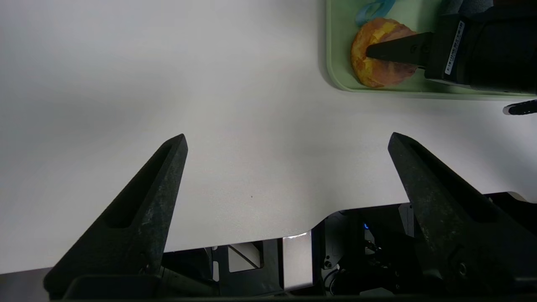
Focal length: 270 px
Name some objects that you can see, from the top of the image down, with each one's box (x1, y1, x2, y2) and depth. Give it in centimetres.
1. green tray: [326, 0, 531, 99]; 34.7 cm
2. round brown bread: [351, 18, 417, 88]; 29.9 cm

